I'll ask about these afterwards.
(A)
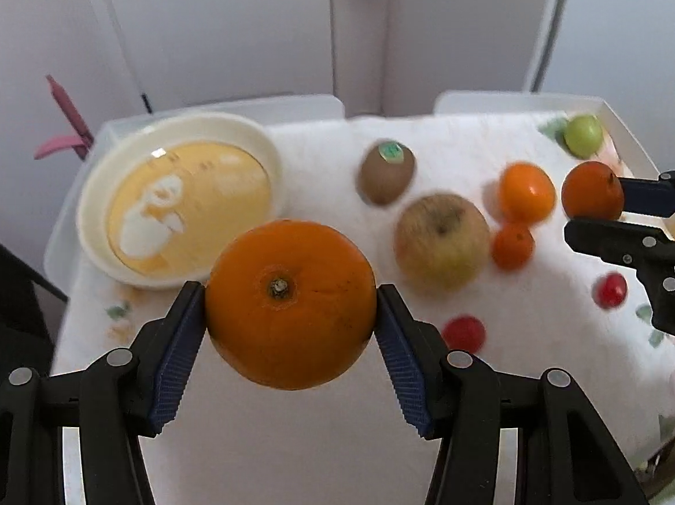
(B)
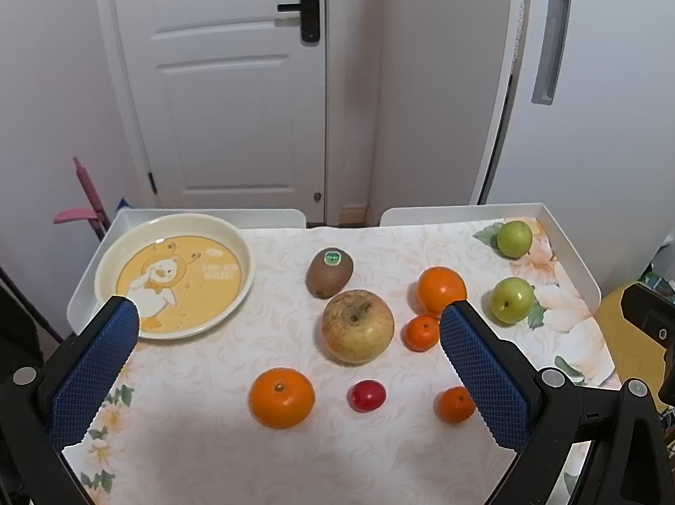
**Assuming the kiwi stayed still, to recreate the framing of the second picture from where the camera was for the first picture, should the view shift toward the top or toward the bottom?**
toward the top

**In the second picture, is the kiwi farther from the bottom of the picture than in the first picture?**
no

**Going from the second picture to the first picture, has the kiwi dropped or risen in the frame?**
risen

